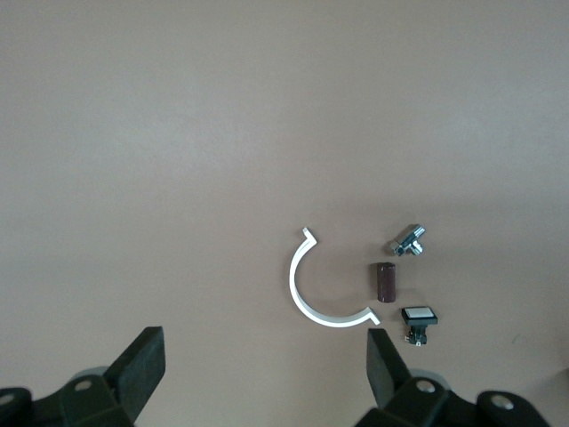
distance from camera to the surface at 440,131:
542 millimetres
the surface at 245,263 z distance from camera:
583 millimetres
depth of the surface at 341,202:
563 millimetres
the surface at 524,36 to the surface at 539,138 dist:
156 millimetres
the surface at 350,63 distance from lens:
529 millimetres
